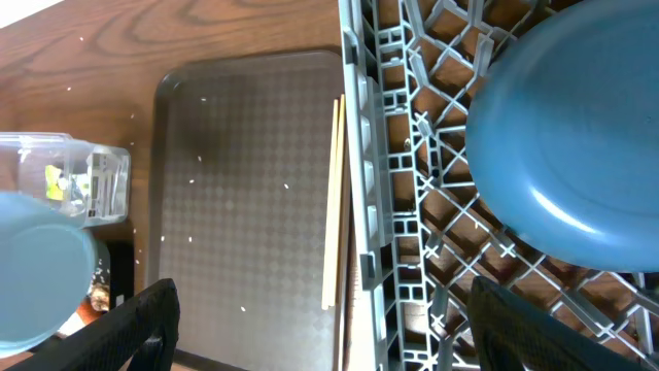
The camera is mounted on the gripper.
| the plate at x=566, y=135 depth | 21cm |
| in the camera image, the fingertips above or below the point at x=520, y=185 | below |
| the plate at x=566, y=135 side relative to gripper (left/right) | right |
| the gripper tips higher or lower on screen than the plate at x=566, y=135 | lower |
